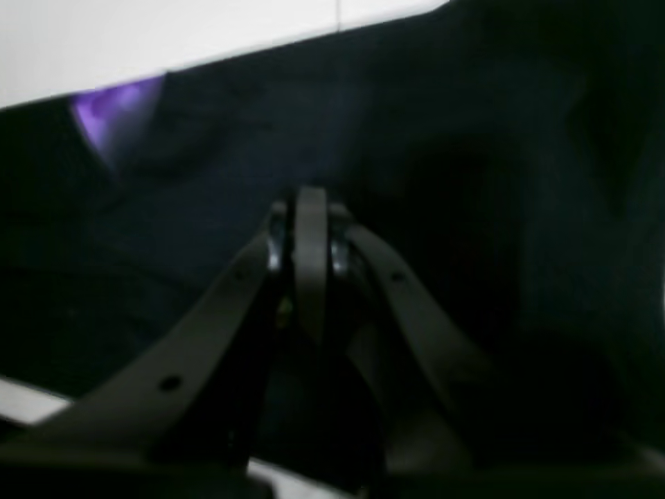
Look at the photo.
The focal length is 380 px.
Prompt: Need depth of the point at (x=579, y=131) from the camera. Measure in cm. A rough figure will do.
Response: Around 13 centimetres

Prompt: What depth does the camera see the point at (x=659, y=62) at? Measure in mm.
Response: Around 120 millimetres

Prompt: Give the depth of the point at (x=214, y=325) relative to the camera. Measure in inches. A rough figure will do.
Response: Around 3 inches

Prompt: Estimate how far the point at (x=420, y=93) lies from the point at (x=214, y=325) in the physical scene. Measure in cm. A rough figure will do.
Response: Around 12 centimetres

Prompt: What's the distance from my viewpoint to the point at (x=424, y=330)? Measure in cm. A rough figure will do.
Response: Around 7 centimetres

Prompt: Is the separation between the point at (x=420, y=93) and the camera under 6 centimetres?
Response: No

